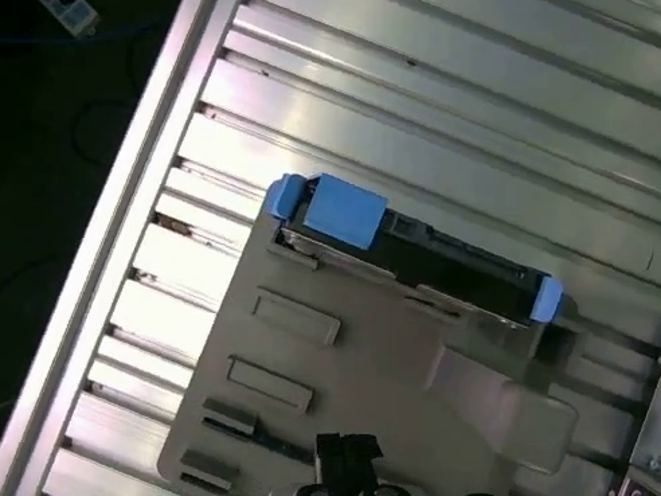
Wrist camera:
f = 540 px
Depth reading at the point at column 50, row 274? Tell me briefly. Roughly 114.1 centimetres.
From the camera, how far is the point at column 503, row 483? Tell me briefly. Estimated at 34.5 centimetres.
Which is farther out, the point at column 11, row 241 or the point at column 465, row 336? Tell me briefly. The point at column 11, row 241 lies farther out.
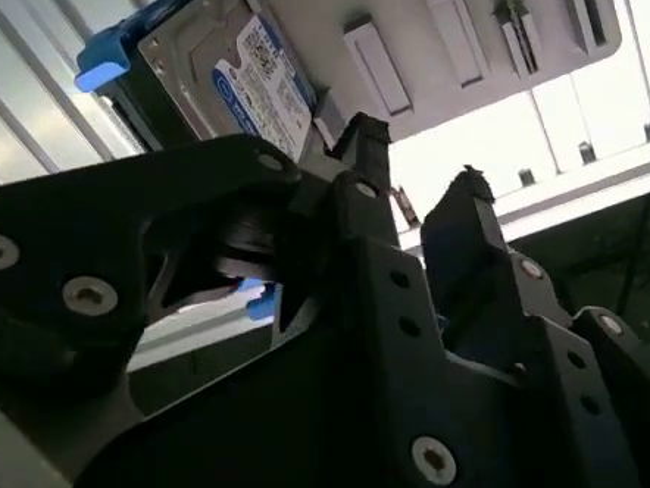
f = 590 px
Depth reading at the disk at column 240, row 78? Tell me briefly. Roughly 23.8 centimetres.
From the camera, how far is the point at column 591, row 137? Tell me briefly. Estimated at 34.0 centimetres.
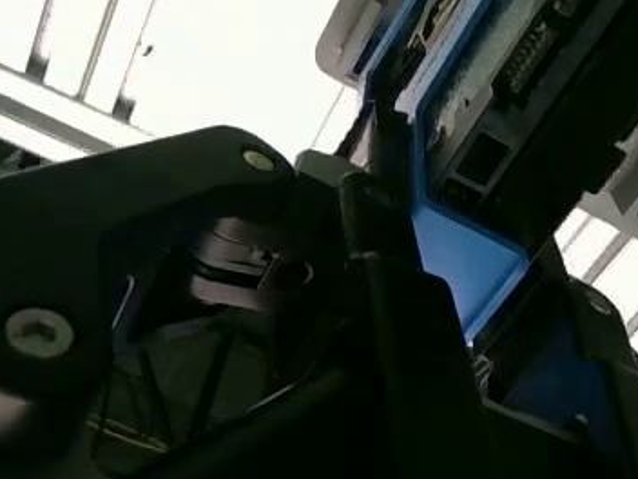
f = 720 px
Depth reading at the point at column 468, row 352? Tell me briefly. Roughly 8.5 centimetres.
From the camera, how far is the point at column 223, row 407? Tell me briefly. Estimated at 148.0 centimetres.
